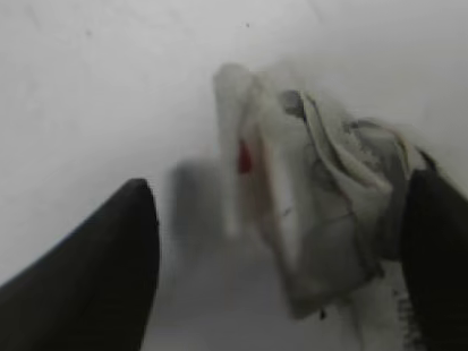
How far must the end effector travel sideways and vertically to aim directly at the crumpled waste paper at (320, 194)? Right: 0.3 inches, then up: 0.3 inches.
